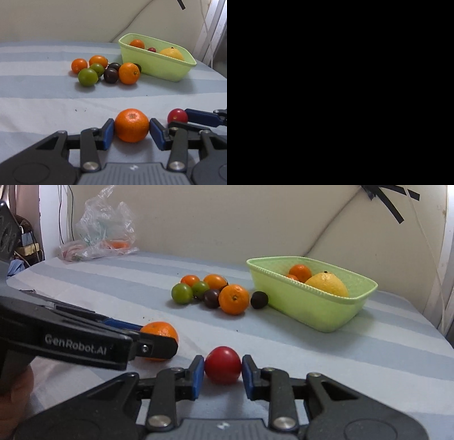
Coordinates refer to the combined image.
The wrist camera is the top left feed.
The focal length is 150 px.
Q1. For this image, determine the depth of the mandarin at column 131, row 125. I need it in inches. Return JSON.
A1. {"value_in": 5.4}

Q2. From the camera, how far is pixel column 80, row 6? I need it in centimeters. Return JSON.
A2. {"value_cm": 39.2}

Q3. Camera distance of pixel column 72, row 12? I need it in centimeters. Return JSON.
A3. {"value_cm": 39.6}

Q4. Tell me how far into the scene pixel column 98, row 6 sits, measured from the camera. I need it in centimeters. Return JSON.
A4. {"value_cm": 40.8}

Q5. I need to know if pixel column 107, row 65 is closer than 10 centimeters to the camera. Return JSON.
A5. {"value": false}

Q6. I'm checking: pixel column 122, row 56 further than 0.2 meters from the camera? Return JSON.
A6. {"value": true}

